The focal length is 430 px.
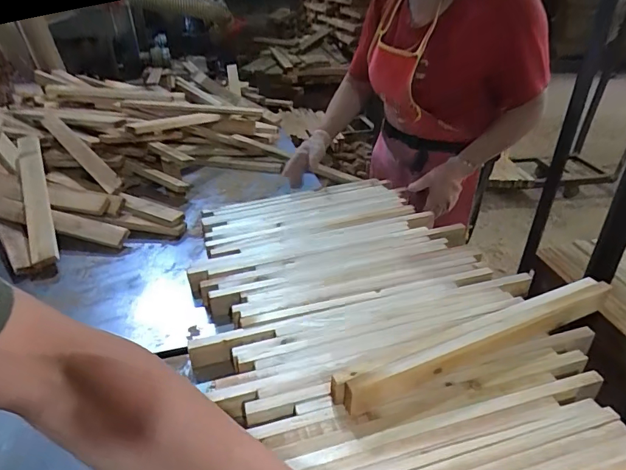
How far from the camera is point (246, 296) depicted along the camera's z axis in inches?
30.92

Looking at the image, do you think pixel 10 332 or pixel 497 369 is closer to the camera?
pixel 10 332

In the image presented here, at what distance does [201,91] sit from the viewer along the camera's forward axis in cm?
195.0

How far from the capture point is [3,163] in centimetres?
120.1

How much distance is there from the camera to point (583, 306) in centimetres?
70.8

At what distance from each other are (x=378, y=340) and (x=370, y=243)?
0.269 m

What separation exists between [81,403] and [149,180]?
105.1cm

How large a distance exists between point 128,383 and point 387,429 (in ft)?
1.242

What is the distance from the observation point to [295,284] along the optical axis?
809 mm

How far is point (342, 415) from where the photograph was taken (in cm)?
58.1

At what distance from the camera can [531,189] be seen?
2.493 m

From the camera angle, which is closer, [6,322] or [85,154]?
[6,322]

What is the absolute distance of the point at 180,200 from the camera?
3.995 feet

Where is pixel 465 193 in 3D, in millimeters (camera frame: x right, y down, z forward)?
(388, -106, 1090)

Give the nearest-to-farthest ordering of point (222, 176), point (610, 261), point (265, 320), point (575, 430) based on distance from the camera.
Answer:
point (575, 430) → point (265, 320) → point (610, 261) → point (222, 176)

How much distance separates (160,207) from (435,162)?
72.0 cm

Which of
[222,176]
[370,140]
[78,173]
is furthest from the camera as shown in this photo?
[370,140]

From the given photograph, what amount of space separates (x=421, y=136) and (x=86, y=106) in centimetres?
126.5

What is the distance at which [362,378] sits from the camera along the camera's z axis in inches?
22.41

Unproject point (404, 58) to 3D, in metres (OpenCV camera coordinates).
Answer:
(0.232, -0.446, 1.078)

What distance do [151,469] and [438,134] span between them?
0.979m

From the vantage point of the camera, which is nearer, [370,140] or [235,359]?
[235,359]

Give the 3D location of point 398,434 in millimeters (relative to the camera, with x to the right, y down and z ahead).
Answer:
(110, 259, 553)
